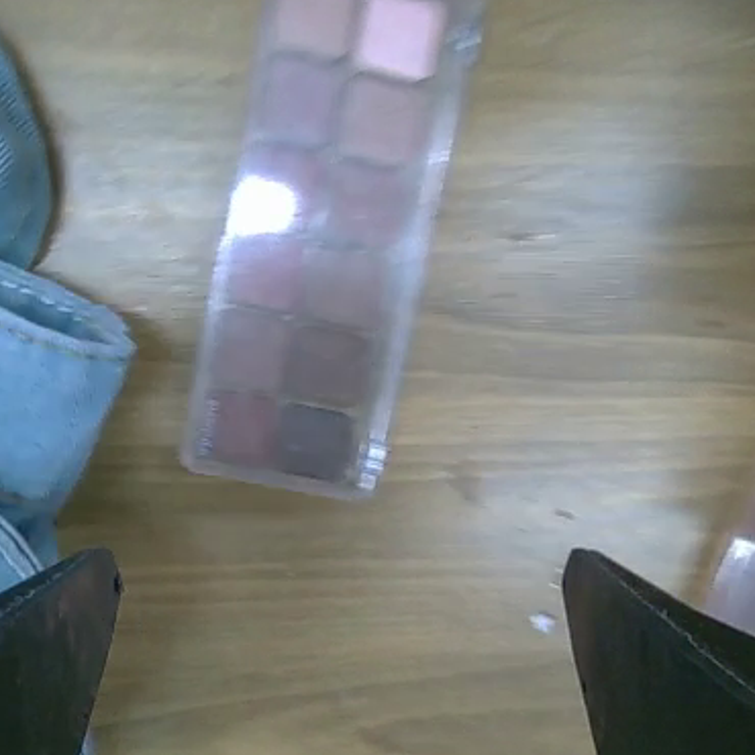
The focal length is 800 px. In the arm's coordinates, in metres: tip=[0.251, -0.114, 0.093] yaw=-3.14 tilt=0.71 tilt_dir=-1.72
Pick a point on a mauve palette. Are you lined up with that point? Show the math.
Mauve palette: pixel (364, 49)
Where the gripper would land if lowered straight down: (313, 488)
Error right in the picture ≈ 0.014 m
Error up in the picture ≈ 0.113 m
Picture right, in the arm's axes = (cos(yaw), sin(yaw)) = (cos(-3.14), sin(-3.14)) = (-1.000, -0.002)
Picture up, in the arm's axes = (-sin(yaw), cos(yaw)) = (0.002, -1.000)
Move = error right · picture right + error up · picture up = 0.014 · (-1.000, -0.002) + 0.113 · (0.002, -1.000) = (-0.014, -0.113) m
Goal = tip + move = (0.251, -0.114) + (-0.014, -0.113) = (0.237, -0.227) m
Distance to move = √((-0.014)² + (-0.113)²) = 0.114 m
Lined up (within 0.02 m)? 0.114 ≥ 0.02, so no
